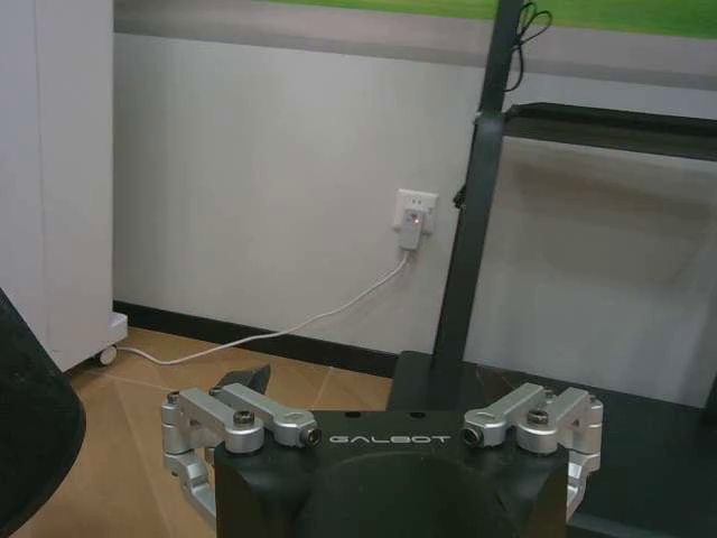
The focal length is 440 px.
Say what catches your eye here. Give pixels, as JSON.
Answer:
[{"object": "white cable", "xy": [323, 315]}]

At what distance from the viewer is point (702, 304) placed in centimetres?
88.1

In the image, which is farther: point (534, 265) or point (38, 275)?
point (534, 265)

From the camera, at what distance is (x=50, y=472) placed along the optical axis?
36.7cm

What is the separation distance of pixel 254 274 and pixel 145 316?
0.323 meters

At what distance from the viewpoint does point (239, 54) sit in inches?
36.74

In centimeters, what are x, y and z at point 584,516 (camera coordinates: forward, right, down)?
(54.9, 29.2, 30.8)

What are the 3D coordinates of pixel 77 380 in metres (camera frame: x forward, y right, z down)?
(0.853, -0.541, 0.212)

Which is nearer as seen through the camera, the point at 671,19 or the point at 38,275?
the point at 38,275

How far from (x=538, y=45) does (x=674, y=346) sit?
677mm

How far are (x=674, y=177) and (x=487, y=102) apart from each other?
0.415 metres

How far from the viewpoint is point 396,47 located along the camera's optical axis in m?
0.880

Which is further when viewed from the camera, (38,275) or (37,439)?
(38,275)

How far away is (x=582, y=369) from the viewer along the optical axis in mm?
952

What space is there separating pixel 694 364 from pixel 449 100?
2.464 ft

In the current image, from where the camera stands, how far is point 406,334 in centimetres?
100.1

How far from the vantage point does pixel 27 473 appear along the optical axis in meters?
0.351

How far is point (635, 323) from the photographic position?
2.995 feet
